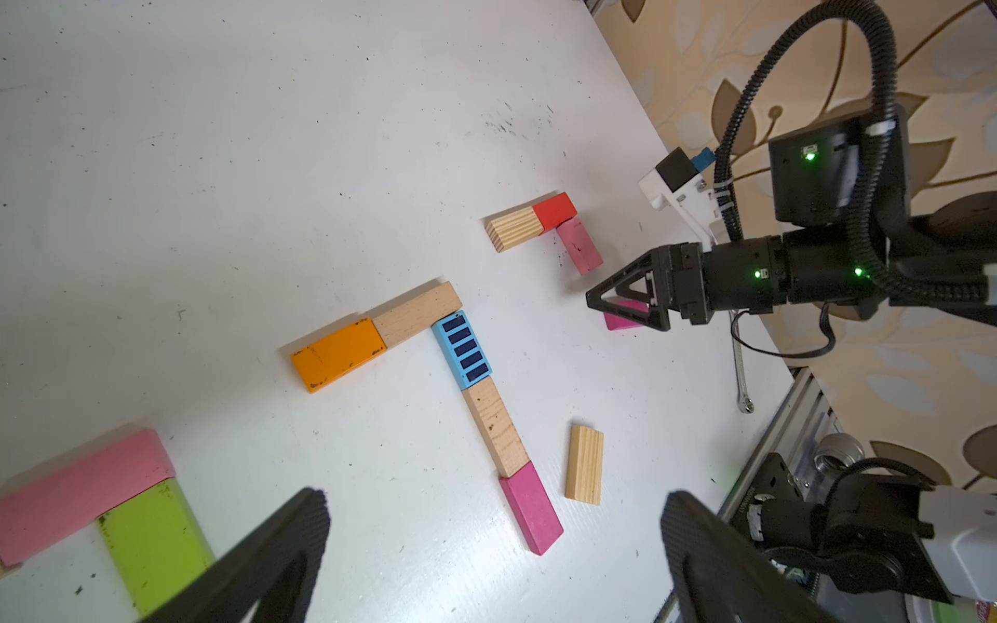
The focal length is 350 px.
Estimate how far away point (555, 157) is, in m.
0.45
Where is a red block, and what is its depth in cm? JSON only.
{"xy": [555, 211], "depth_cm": 39.5}
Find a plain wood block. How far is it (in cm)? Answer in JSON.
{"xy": [413, 316], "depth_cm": 28.1}
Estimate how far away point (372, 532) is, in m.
0.23
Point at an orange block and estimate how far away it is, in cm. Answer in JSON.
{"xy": [354, 344], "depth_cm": 25.3}
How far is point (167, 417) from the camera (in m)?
0.21
